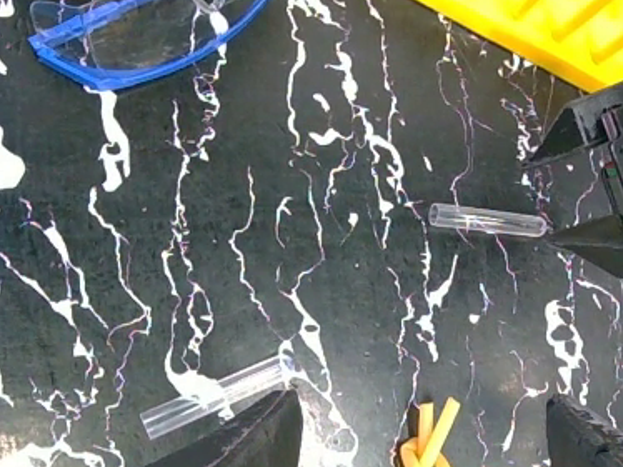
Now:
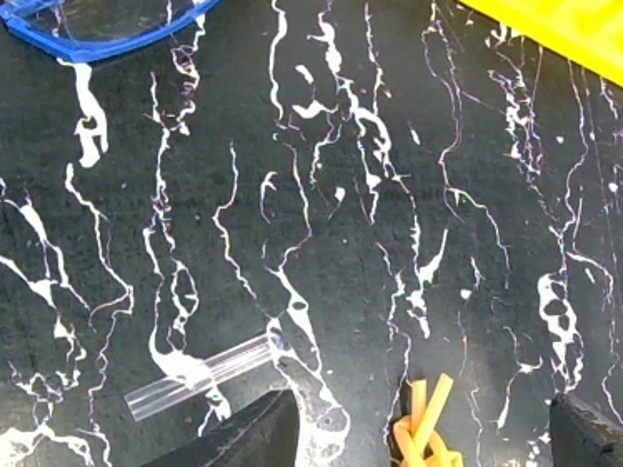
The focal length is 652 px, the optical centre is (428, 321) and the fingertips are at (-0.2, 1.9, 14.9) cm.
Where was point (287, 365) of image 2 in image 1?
[298, 386]
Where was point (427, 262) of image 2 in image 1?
[437, 287]
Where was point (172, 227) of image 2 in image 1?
[190, 250]
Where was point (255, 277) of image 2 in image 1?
[269, 300]
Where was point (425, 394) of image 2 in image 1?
[432, 416]
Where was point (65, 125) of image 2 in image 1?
[90, 151]
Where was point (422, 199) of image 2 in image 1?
[433, 225]
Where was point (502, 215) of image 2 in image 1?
[511, 242]
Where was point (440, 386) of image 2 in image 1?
[447, 409]
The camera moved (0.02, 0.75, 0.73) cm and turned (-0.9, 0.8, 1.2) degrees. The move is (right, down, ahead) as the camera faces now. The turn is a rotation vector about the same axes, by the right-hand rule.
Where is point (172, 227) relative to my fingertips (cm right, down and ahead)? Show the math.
Same point in image 1: (190, 250)
Lens distortion: small
With the camera's turn undone = (190, 250) rotated by (0.9, -0.8, -1.2) degrees = (178, 244)
Disparity in y = 244 − 227 = 17 px
Pixels from centre = 244 − 321 = -77 px
Depth = (focal length × move down − pixels from centre × move ahead) / disparity = (652 × 0.75 − (-77) × 0.73) / 17 = (489 − (-56.21)) / 17 = 545.21 / 17 = 32.1 cm
Right of the camera = (x − centre x) × depth / focal length = (172 − 428) × 32.1 / 652 = -12.6 cm
Down from the camera = (y − centre y) × depth / focal length = (227 − 321) × 32.1 / 652 = -4.6 cm
From the fingertips = (right, down, depth) − fingertips = (-12.6, -4.6, 32.1) − (-0.2, 1.9, 14.9) = (-12.4, -6.5, 17.2) cm
Between the fingers? no
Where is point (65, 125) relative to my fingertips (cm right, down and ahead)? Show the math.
Same point in image 1: (90, 151)
Lens distortion: small
With the camera's turn undone = (90, 151) rotated by (0.9, -0.8, -1.2) degrees = (73, 146)
Disparity in y = 146 − 125 = 21 px
Pixels from centre = 146 − 321 = -175 px
Depth = (focal length × move down − pixels from centre × move ahead) / disparity = (652 × 0.75 − (-175) × 0.73) / 21 = (489 − (-127.75)) / 21 = 616.75 / 21 = 29.4 cm
Right of the camera ≈ -16.6 cm
Down from the camera ≈ -8.9 cm
From the fingertips = (right, down, depth) − fingertips = (-16.6, -8.9, 29.4) − (-0.2, 1.9, 14.9) = (-16.4, -10.8, 14.5) cm
Between the fingers? no
